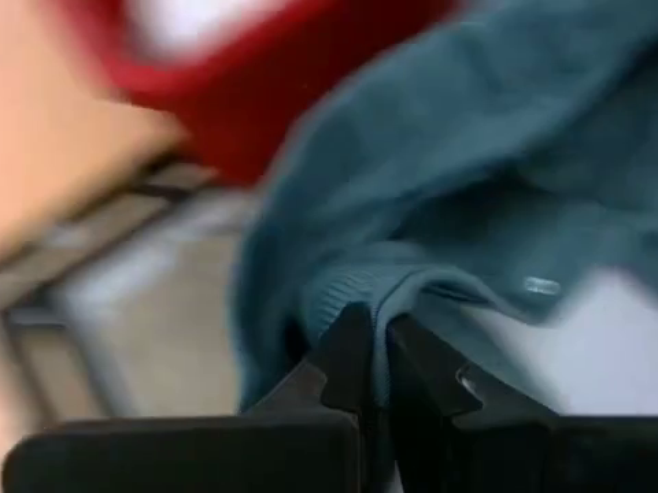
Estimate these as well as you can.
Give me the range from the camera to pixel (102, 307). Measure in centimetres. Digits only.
44.2

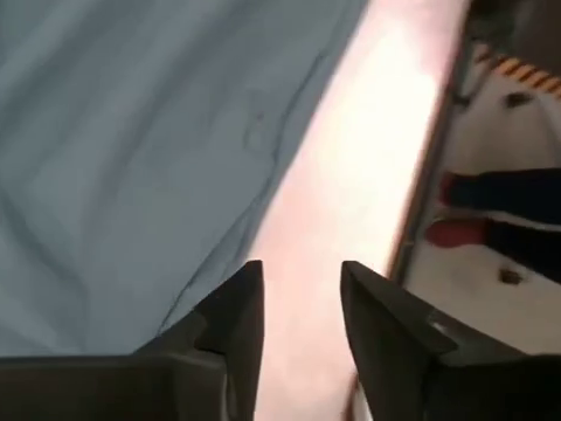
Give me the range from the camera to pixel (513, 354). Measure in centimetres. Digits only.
5.9

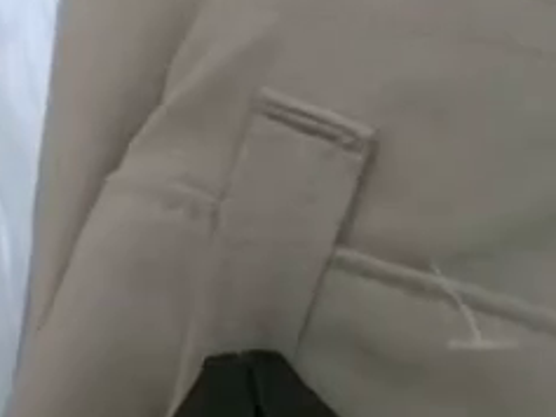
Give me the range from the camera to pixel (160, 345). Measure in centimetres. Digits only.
11.1

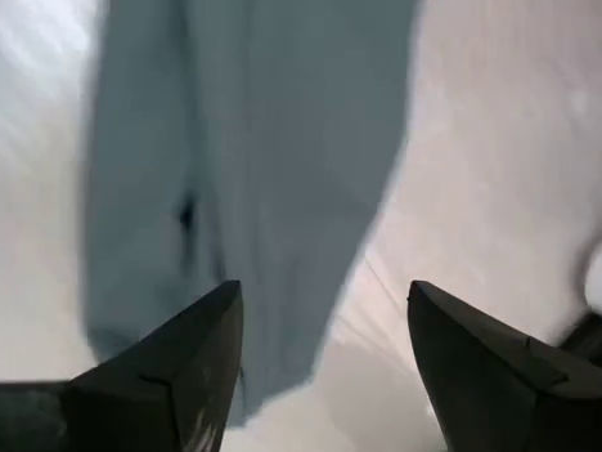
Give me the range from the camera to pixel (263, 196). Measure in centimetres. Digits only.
20.9

